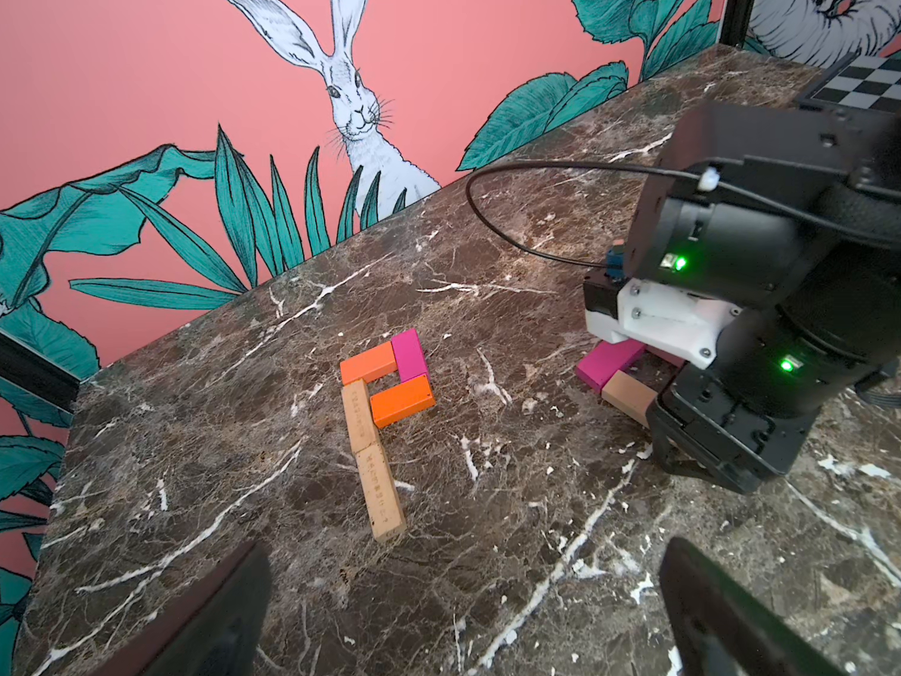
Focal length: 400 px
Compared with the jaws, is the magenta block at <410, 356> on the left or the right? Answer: left
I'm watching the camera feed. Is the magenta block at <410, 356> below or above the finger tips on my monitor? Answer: above
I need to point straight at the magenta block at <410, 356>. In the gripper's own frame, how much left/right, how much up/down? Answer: left by 2.1in, then down by 4.8in
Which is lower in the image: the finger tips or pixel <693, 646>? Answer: pixel <693, 646>
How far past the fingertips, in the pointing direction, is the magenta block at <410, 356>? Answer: 11.9in
